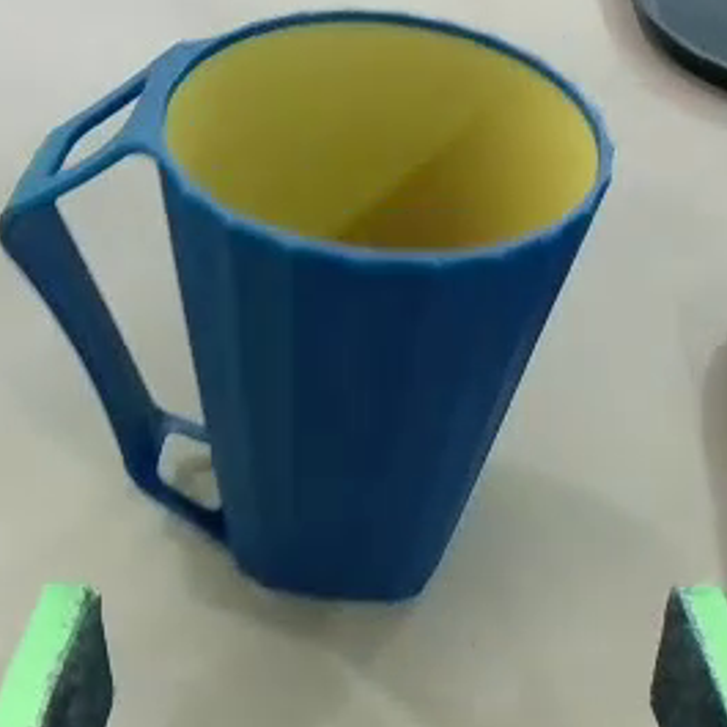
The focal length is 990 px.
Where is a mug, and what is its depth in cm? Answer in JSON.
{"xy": [382, 179], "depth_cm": 21.4}
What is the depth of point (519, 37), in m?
0.432
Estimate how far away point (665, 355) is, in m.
0.304
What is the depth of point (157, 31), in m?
0.404
